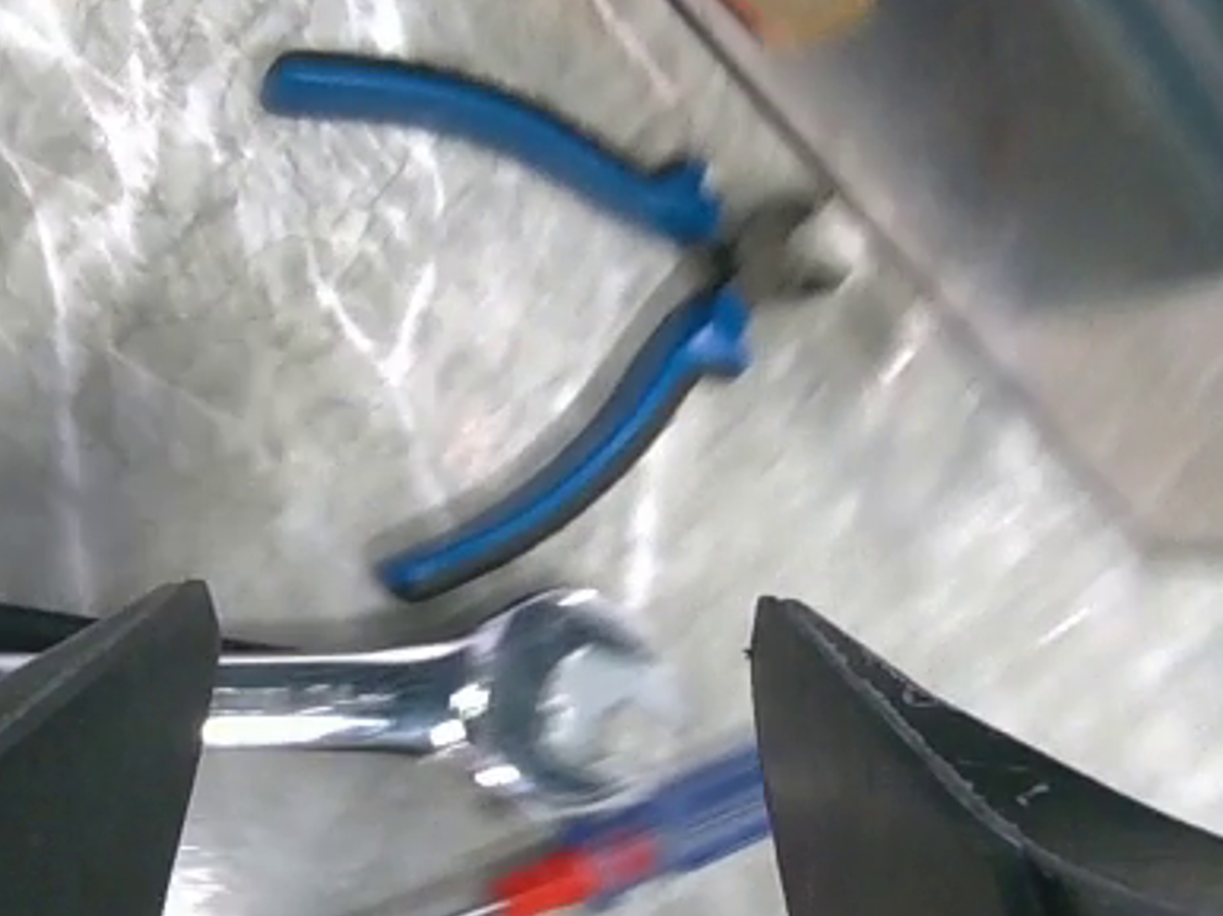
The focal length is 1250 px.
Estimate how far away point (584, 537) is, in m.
0.300
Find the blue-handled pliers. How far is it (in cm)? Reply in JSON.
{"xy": [749, 267], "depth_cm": 30.8}
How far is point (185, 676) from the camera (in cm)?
13.8
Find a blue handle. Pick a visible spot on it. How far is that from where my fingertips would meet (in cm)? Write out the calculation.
Where the fingertips would meet: at (481, 621), depth ≈ 14.9 cm
Blue handle: at (356, 87), depth ≈ 26.1 cm
Forward = object depth - fingertip depth = 26.1 - 14.9 = 11.2 cm
Right of the fingertips ≈ -3.1 cm
Down from the fingertips ≈ -9.9 cm
Total distance = sqrt(forward^2 + right^2 + down^2) = sqrt(11.2^2 + (-3.1)^2 + (-9.9)^2) = 15.3 cm
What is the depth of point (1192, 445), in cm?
42.1
